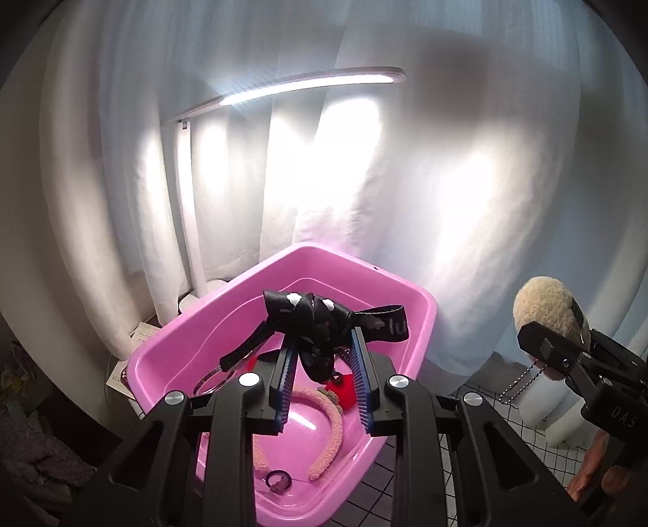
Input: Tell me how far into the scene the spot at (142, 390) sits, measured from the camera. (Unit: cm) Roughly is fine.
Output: Around 17 cm.
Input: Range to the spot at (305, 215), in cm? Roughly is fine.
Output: The camera is 41 cm from the spot at (305, 215).
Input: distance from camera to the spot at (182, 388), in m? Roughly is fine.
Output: It's roughly 0.27 m from the lens.
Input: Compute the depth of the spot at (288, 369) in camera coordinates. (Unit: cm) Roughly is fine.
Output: Approximately 9 cm.
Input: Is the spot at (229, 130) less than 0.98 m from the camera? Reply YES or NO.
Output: YES
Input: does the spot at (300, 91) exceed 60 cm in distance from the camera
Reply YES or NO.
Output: NO
